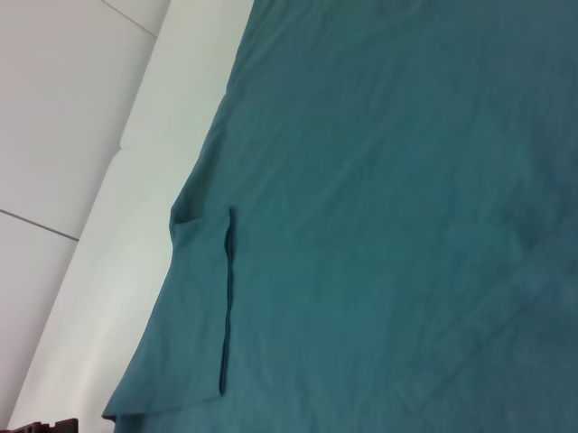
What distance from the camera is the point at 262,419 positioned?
0.406 m

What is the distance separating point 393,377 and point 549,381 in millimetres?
95

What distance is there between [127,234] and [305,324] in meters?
0.398

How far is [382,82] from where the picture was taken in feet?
1.501

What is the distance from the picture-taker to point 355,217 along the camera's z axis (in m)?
0.417

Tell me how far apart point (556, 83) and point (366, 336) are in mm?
197

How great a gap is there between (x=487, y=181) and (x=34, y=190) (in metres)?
0.723

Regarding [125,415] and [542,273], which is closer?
[542,273]

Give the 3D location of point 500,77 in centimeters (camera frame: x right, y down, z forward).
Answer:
(13.7, -9.5, 36.7)

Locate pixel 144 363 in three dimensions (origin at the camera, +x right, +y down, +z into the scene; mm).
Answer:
(-146, 141, 538)

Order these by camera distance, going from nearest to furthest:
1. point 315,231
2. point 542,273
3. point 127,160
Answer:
point 542,273 → point 315,231 → point 127,160

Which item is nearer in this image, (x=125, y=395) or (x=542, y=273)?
(x=542, y=273)

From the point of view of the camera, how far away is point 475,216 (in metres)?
0.338

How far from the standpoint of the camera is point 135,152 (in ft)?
2.736

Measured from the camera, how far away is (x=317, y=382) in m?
0.381

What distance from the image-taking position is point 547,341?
0.907 feet

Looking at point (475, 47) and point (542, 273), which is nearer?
point (542, 273)

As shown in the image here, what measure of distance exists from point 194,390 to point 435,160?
28.3cm

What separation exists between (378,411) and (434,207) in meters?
0.135

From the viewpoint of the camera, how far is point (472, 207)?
1.120 feet

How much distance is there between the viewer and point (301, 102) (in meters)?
0.539

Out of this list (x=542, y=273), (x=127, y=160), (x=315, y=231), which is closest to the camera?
(x=542, y=273)

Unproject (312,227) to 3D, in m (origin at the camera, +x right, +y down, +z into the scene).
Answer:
(0.015, 0.007, 0.450)
